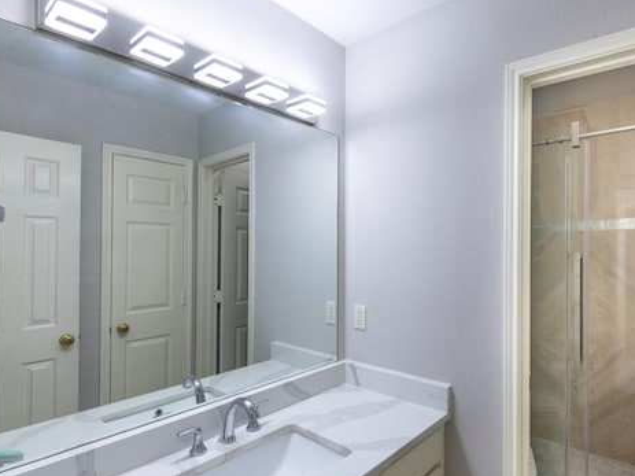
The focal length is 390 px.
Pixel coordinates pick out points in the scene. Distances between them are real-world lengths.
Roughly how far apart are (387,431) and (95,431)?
88cm

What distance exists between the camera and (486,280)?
137cm

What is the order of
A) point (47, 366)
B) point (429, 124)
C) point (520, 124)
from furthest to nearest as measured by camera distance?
point (429, 124), point (520, 124), point (47, 366)

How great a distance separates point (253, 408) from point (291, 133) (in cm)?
110

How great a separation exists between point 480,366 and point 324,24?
60.8 inches

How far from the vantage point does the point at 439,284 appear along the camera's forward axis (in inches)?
58.9

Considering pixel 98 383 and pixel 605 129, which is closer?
pixel 98 383

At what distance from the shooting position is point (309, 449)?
1.31m

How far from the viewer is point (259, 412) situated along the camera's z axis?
4.71ft

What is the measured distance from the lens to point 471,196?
1420 mm

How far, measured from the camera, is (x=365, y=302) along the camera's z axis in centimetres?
174

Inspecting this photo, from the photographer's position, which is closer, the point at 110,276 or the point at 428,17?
the point at 110,276

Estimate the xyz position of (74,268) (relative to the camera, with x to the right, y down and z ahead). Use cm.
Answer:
(-65, 9, 112)

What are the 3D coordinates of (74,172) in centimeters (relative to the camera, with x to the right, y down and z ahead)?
(-64, -17, 113)

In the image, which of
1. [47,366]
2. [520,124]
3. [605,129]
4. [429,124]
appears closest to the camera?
[47,366]

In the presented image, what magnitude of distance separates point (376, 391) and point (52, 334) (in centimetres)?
119

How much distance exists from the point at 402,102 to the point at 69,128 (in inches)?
46.3

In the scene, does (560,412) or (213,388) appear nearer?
(213,388)

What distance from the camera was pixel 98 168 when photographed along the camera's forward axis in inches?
46.1

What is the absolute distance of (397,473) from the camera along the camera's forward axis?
1.19 meters

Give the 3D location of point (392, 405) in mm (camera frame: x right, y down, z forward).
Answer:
(311, 682, 1520)

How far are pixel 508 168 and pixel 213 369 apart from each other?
1.26 m

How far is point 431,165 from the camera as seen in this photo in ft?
5.03
